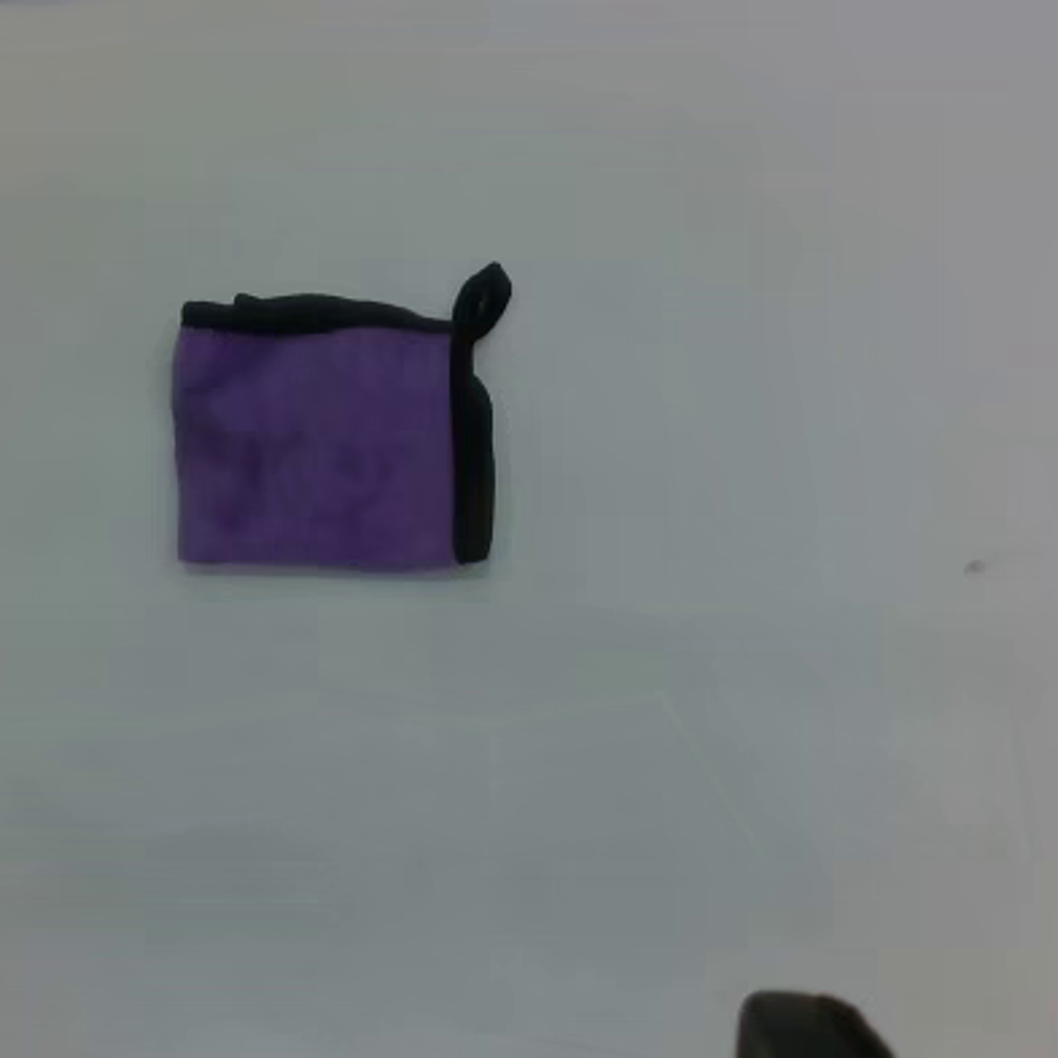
- Tell me if the rag at pixel x=327, y=437 would slide into a 5 centimetres opening without touching the sides. True or false?
- False
- what is distance of the rag at pixel x=327, y=437 to the camera
A rough figure will do. Write numbers in words.
- Sixty centimetres
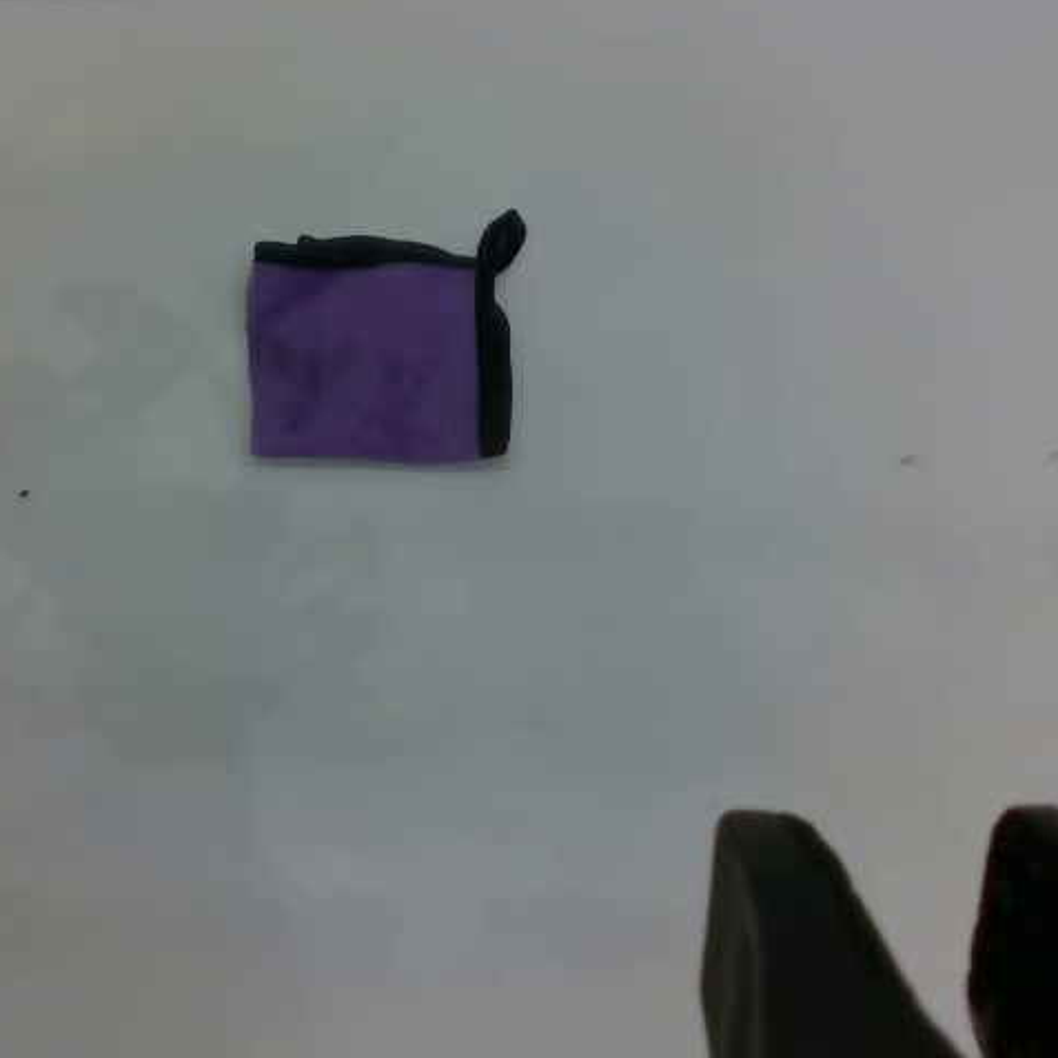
- what is distance of the rag at pixel x=373, y=360 to the camera
A rough figure will do. Write numbers in words.
- Sixty centimetres
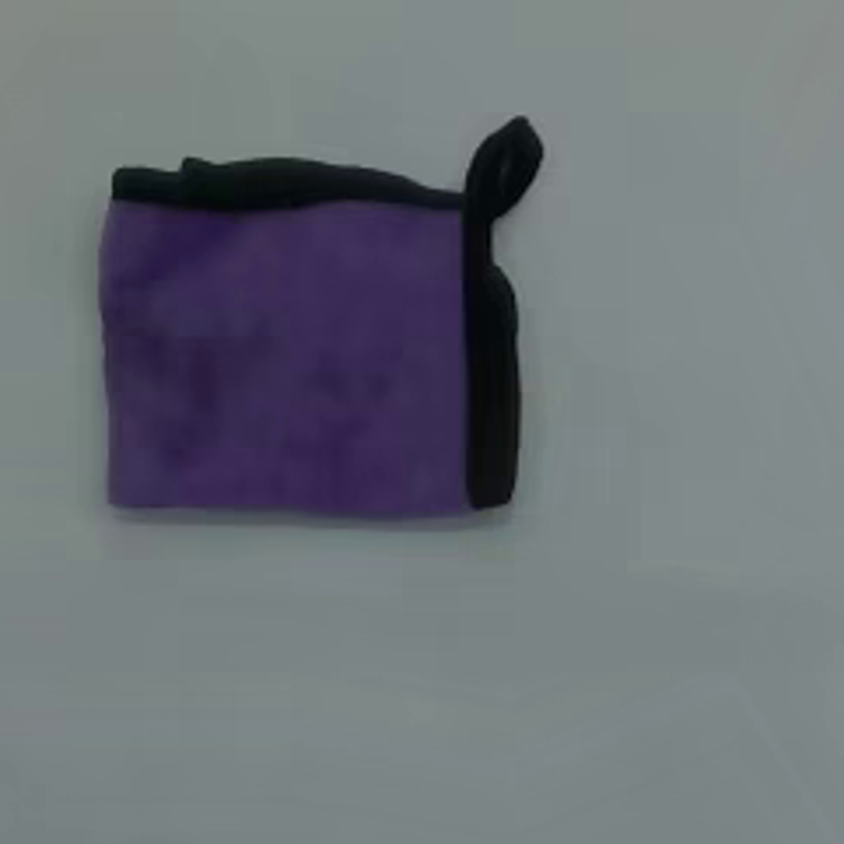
- what is distance of the rag at pixel x=292, y=355 to the camera
A rough figure will do. Write numbers in words.
- Sixty centimetres
